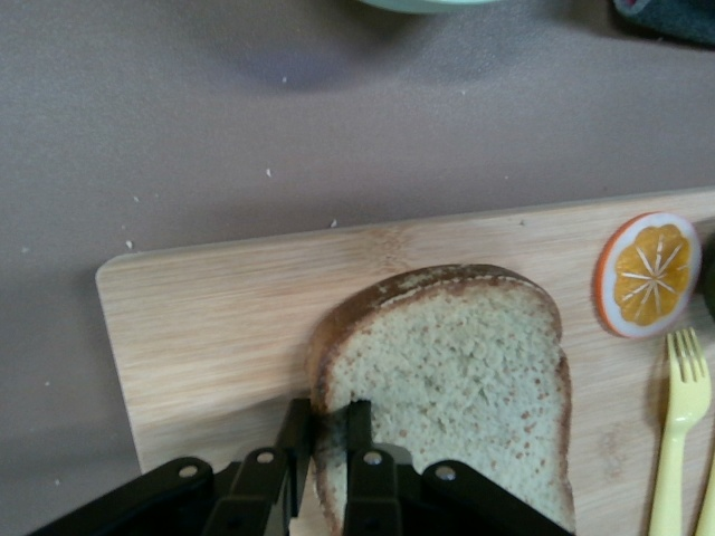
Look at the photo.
i need the depth for the yellow fork at (683, 426)
Answer:
21.6 cm
For this image, is the camera closer to the orange slice at (648, 275) or not, when compared with the spot at pixel (441, 58)?
Answer:
No
Is it more than 10 cm from the camera to the spot at pixel (615, 176)?
Answer:
Yes
